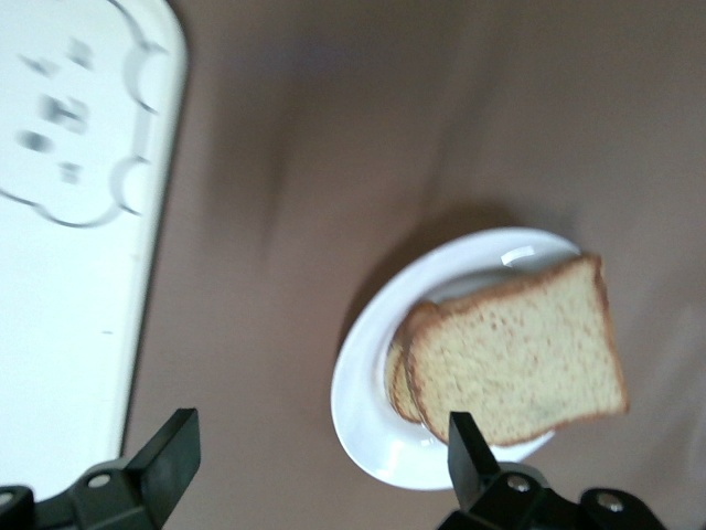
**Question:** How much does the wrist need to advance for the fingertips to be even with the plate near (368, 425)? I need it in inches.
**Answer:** 5.7 in more.

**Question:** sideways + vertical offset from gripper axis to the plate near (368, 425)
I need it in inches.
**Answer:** The gripper should go 0.9 in right and 3.0 in down.

